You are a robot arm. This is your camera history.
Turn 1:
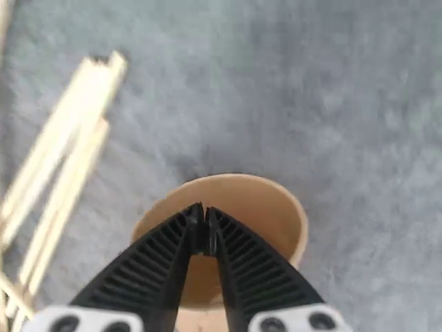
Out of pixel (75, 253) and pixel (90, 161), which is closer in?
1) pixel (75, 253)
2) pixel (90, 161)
2
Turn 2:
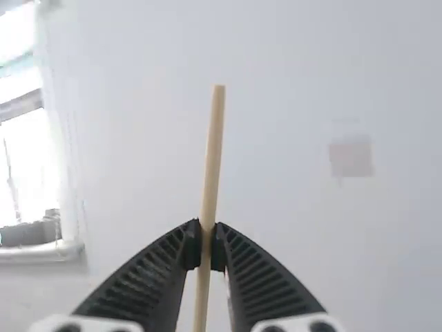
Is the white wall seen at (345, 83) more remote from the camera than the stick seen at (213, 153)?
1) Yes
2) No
1
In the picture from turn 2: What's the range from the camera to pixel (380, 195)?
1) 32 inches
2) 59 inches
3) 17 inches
3
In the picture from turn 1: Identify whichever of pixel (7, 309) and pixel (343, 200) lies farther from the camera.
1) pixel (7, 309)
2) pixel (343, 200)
1
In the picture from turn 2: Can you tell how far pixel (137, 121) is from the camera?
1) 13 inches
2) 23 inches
2
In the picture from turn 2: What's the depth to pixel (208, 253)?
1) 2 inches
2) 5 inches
2
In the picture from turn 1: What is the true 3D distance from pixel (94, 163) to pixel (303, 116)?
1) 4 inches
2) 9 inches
1
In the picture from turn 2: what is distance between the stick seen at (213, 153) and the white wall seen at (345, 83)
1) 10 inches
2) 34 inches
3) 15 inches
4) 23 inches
3
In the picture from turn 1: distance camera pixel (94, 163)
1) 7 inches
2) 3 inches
1
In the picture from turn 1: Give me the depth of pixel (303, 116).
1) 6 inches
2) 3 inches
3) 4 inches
1
